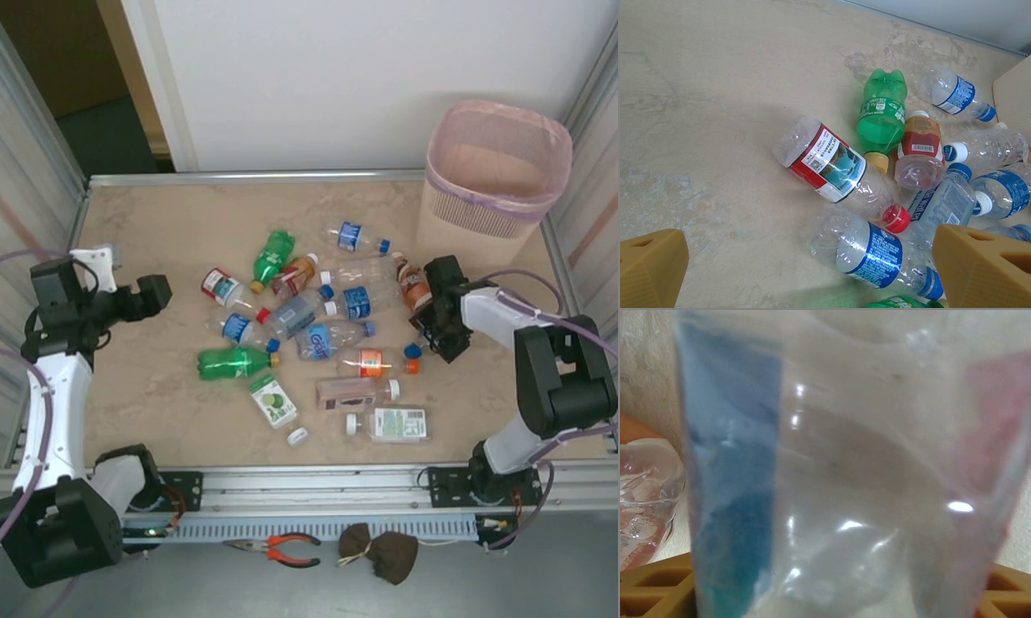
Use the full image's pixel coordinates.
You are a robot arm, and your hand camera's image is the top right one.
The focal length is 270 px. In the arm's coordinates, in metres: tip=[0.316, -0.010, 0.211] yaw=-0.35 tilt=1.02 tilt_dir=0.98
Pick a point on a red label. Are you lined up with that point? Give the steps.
Red label: at (828, 165)
Spot straight below the gripper: (727, 272)
Gap right in the picture ≈ 0.076 m
Gap up in the picture ≈ 0.096 m
Picture right, in the arm's axes = (cos(yaw), sin(yaw)) = (cos(-0.35), sin(-0.35)) = (0.939, -0.343)
Picture up, in the arm's axes = (-sin(yaw), cos(yaw)) = (0.343, 0.939)
Move = gap right * picture right + gap up * picture up = 0.076 * (0.939, -0.343) + 0.096 * (0.343, 0.939) = (0.104, 0.064) m
Target = tip + move = (0.316, -0.010) + (0.104, 0.064) = (0.420, 0.054) m
Length of the move = sqrt(0.104^2 + 0.064^2) = 0.122 m
Lined up (within 0.02 m)? 0.122 >= 0.02, so no
